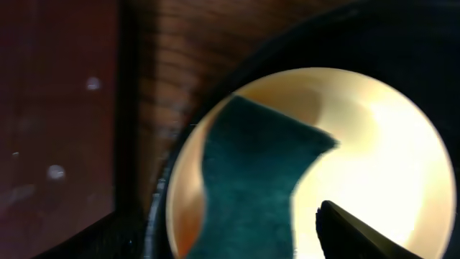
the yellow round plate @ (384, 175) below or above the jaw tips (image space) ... above
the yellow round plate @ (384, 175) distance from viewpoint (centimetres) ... 16.6
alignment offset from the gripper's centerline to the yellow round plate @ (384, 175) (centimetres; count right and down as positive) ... [+11.0, +3.0]
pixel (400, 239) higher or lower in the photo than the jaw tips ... lower
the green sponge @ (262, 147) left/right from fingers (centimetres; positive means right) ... +2.2
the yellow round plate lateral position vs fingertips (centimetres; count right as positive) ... +11.0
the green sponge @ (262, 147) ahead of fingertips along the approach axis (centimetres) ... 7.0
